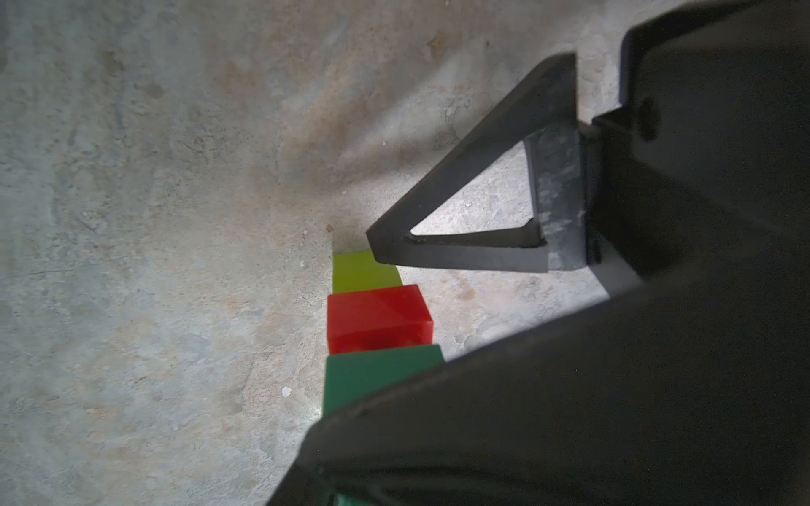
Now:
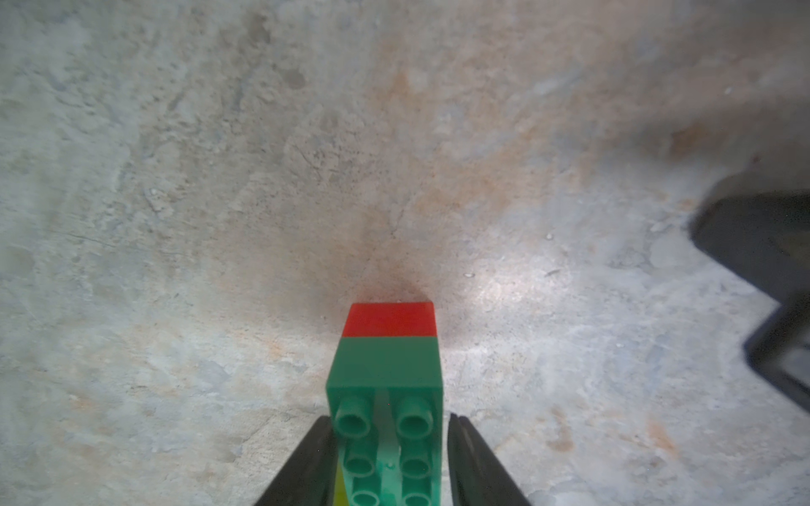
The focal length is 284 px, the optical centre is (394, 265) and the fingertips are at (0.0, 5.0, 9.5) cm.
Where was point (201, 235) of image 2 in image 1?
[137, 234]
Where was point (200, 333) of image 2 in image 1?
[170, 314]
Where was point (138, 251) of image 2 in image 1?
[92, 267]
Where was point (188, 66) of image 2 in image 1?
[70, 107]
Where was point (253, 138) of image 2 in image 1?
[143, 145]
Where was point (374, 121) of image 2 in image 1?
[226, 102]
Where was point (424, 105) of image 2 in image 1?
[255, 79]
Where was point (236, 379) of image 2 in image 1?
[214, 341]
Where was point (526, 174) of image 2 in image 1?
[348, 104]
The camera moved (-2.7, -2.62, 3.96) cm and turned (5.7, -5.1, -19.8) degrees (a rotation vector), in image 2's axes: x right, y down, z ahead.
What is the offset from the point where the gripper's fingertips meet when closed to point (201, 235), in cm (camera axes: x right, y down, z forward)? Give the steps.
In image 1: (137, 234)
Lens distortion: small
With the camera's turn undone = (137, 234) rotated by (-5.7, 5.1, 19.8) degrees = (202, 189)
Disparity in y = 189 - 235 = -46 px
Pixels from centre = 189 - 265 = -76 px
Depth = (focal length * move down - pixels from centre * move ahead) / disparity = (284 * (-2.62) - (-76) * 3.96) / (-46) = (-744.08 - (-300.96)) / (-46) = -443.12 / (-46) = 9.6 cm
Right of the camera = (x - centre x) * depth / focal length = (201 - 394) * 9.6 / 284 = -6.5 cm
Down from the camera = (y - centre y) * depth / focal length = (235 - 265) * 9.6 / 284 = -1.0 cm
Offset = (right, down, depth) - fingertips = (-6.5, -1.0, 9.6) - (0.0, 5.0, 9.5) = (-6.5, -6.0, 0.1) cm
Between the fingers? no
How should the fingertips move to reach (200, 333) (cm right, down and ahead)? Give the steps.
In image 1: (170, 314)
Lens distortion: small
With the camera's turn undone = (170, 314) rotated by (-5.7, 5.1, 19.8) degrees = (199, 268)
Disparity in y = 268 - 333 = -65 px
Pixels from centre = 268 - 265 = 3 px
Depth = (focal length * move down - pixels from centre * move ahead) / disparity = (284 * (-2.62) - 3 * 3.96) / (-65) = (-744.08 - 11.88) / (-65) = -755.96 / (-65) = 11.6 cm
Right of the camera: about -7.9 cm
Down from the camera: about 2.6 cm
Offset = (right, down, depth) - fingertips = (-7.9, 2.6, 11.6) - (0.0, 5.0, 9.5) = (-7.9, -2.4, 2.1) cm
Between the fingers? no
